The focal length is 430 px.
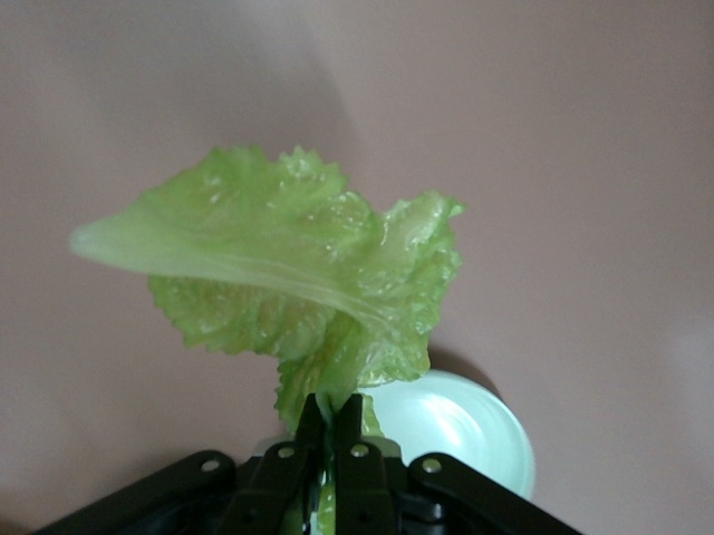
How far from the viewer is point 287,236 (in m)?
0.130

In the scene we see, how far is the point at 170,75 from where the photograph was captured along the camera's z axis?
0.284 meters

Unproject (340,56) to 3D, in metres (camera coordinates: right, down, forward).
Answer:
(-0.013, -0.146, 0.290)

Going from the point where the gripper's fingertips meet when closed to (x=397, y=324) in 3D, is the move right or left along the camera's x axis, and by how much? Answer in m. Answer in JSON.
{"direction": "right", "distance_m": 0.023}

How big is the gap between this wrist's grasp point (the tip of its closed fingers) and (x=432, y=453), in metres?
0.058

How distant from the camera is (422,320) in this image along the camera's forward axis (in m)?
0.149

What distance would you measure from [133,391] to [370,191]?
0.243 m

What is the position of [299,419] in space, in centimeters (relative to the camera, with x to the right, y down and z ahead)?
(-2.1, 5.1, 14.9)

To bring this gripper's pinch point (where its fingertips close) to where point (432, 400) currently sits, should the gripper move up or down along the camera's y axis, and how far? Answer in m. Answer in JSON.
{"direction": "down", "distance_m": 0.041}

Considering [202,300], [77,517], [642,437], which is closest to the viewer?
[77,517]

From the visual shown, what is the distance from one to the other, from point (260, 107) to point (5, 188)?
0.605 ft

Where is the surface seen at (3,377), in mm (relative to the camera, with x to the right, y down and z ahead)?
(-273, 80, 328)

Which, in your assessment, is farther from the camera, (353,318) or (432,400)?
(432,400)

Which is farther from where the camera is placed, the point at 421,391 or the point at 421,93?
the point at 421,391

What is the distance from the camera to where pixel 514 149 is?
313mm

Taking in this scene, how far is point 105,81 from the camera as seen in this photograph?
282 mm

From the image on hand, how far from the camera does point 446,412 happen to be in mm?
349

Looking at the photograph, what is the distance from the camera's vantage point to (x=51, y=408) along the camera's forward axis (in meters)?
0.337

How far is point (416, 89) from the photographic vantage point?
0.299 m

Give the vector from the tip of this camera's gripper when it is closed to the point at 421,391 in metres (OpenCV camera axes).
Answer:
(0.058, 0.032, 0.177)

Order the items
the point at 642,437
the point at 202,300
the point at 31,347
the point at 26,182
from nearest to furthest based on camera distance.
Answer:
the point at 202,300, the point at 26,182, the point at 31,347, the point at 642,437

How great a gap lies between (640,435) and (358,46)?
1.309 ft

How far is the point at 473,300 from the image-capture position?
33.9cm

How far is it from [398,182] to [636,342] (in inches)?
9.52

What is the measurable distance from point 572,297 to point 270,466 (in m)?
0.305

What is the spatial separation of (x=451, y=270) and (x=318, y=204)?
2.03 inches

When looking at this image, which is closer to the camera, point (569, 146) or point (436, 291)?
point (436, 291)
